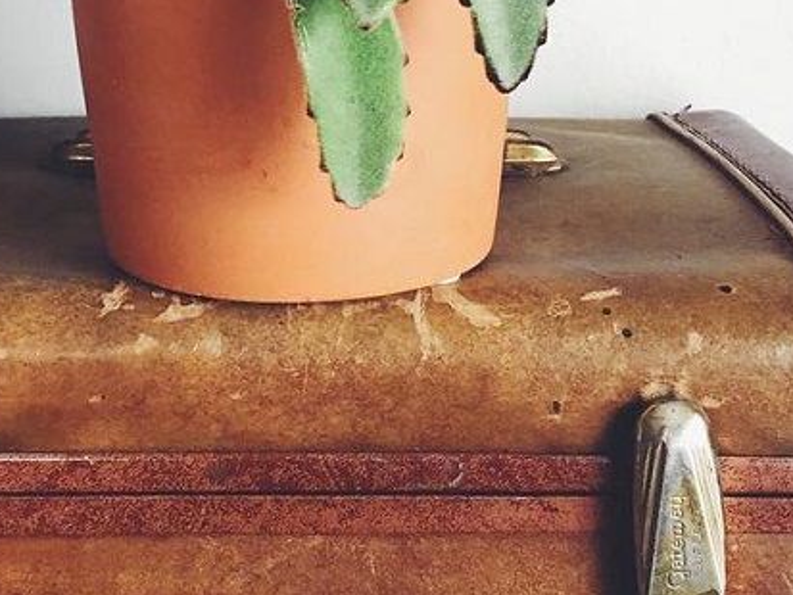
The terracotta pot at (254, 123) is how far from the camera, in centimetres?
Answer: From the viewpoint of this photo, the terracotta pot at (254, 123) is 62.3 cm away.
Give the depth of the vintage suitcase at (292, 515) relative to the camera. In centimetres, please.
Answer: In camera coordinates, the vintage suitcase at (292, 515) has a depth of 63.1 cm.
does the point at (271, 546) sit further than 100 cm away from the lens
(yes/no)
Answer: no
